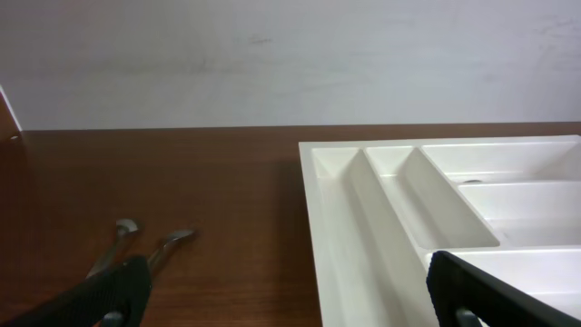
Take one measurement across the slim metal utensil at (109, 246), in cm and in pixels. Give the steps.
Real span ≈ 7.6 cm
Edge pixels: (87, 274), (132, 219)
Span in the image = √((132 - 87)² + (274 - 219)²) = 71 px
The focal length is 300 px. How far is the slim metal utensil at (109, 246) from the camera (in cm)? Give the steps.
Distance from the camera = focal length × real span / span in the image = 300 × 7.6 / 71 = 32.1 cm
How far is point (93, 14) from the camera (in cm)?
51.6
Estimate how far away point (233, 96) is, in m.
0.589
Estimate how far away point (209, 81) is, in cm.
57.3
